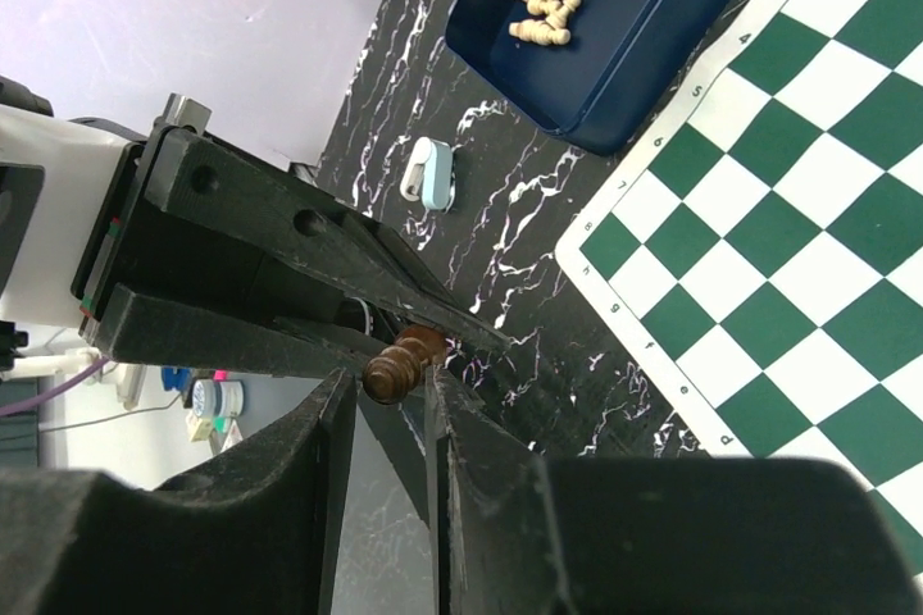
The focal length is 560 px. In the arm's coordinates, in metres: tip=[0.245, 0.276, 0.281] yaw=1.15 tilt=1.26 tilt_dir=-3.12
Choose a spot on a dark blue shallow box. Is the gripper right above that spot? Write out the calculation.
Dark blue shallow box: at (601, 82)
Going straight down, the gripper lands at: (391, 379)
Error right in the image ≈ -0.061 m (as if seen from straight overhead; perspective puts the point's pixel right of the landing spot)
Error up in the image ≈ 0.192 m
Image right, in the arm's axes = (cos(yaw), sin(yaw)) = (cos(1.15), sin(1.15)) = (0.408, 0.913)
Image up, in the arm's axes = (-sin(yaw), cos(yaw)) = (-0.913, 0.408)
Move = error right · image right + error up · image up = -0.061 · (0.408, 0.913) + 0.192 · (-0.913, 0.408) = (-0.200, 0.023) m
Goal = tip + move = (0.245, 0.276) + (-0.200, 0.023) = (0.045, 0.299) m
Length of the move = √((-0.200)² + 0.023²) = 0.201 m
Lined up (within 0.02 m)? 0.201 ≥ 0.02, so no
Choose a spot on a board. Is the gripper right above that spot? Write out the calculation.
Board: at (756, 253)
Going straight down, the gripper lands at: (391, 379)
Error right in the image ≈ -0.004 m
Error up in the image ≈ 0.077 m
Image right, in the arm's axes = (cos(yaw), sin(yaw)) = (cos(1.15), sin(1.15)) = (0.408, 0.913)
Image up, in the arm's axes = (-sin(yaw), cos(yaw)) = (-0.913, 0.408)
Move = error right · image right + error up · image up = -0.004 · (0.408, 0.913) + 0.077 · (-0.913, 0.408) = (-0.072, 0.028) m
Goal = tip + move = (0.245, 0.276) + (-0.072, 0.028) = (0.173, 0.304) m
Length of the move = √((-0.072)² + 0.028²) = 0.077 m
Lined up (within 0.02 m)? 0.077 ≥ 0.02, so no
